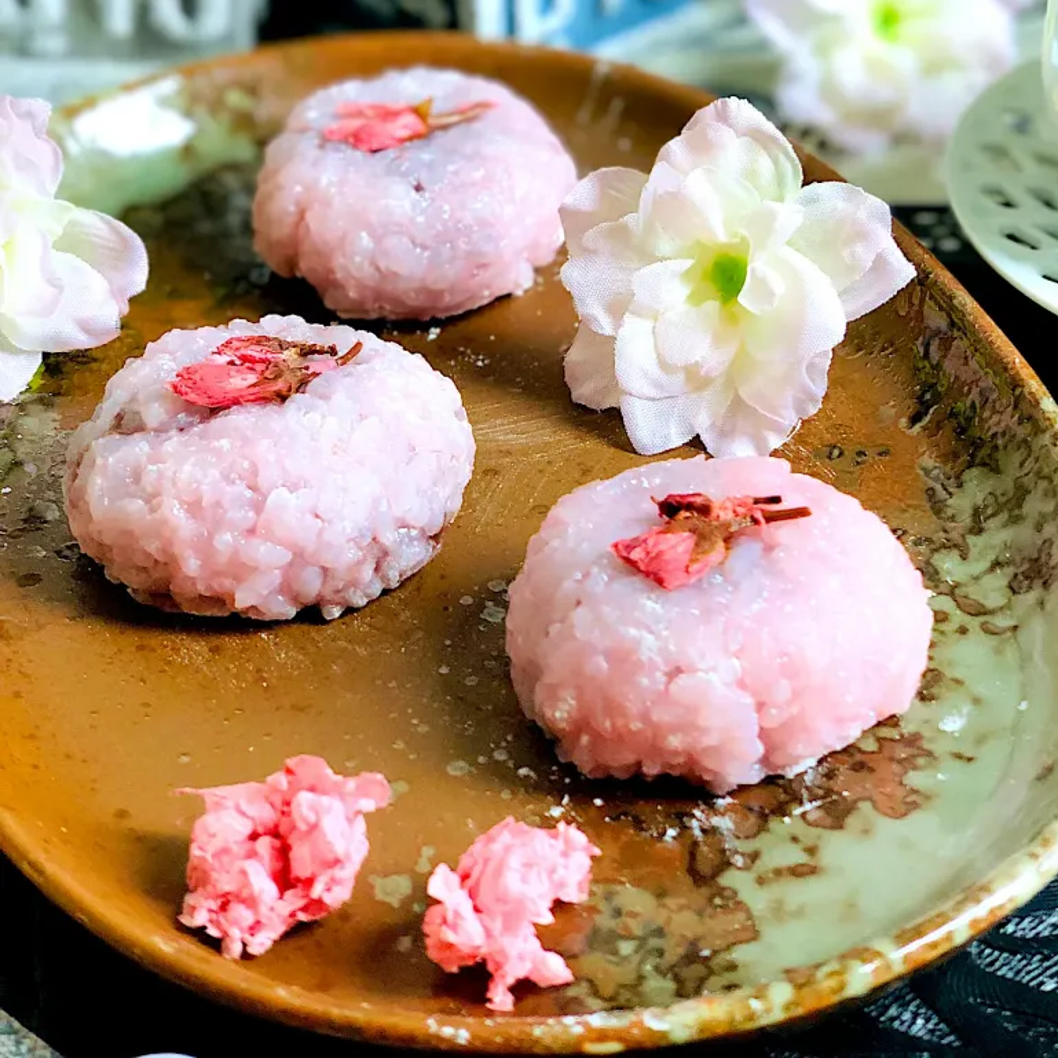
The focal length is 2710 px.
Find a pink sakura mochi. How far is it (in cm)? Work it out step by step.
Location: (713, 632)
Edge pixels: (511, 640), (927, 618)
Size in pixels = √((927 − 511)² + (640 − 618)²) = 417 px
Physical size ≈ 5.4 cm
Depth = focal length × physical size ÷ size in pixels = 2710 × 5.4 ÷ 417 = 35.1 cm
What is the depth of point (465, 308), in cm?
43.6
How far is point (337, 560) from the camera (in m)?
0.372
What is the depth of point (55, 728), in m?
0.358
